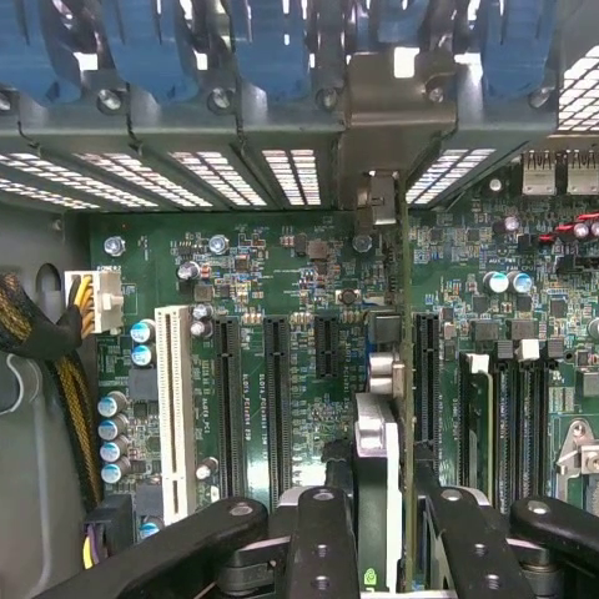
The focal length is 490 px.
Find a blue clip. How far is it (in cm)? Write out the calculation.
Position in the image: (161, 50)
Edge pixels: (113, 56), (190, 42)
Size in pixels = √((190 − 113)² + (56 − 42)²) = 78 px
Actual size ≈ 1.3 cm
Depth = focal length × actual size / size in pixels = 490 × 1.3 / 78 = 8.2 cm
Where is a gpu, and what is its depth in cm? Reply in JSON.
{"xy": [378, 431], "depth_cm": 13.1}
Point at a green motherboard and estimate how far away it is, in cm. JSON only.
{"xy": [298, 268], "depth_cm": 20.3}
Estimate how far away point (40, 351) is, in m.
0.141
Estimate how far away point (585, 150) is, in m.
0.184
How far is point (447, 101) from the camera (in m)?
0.094
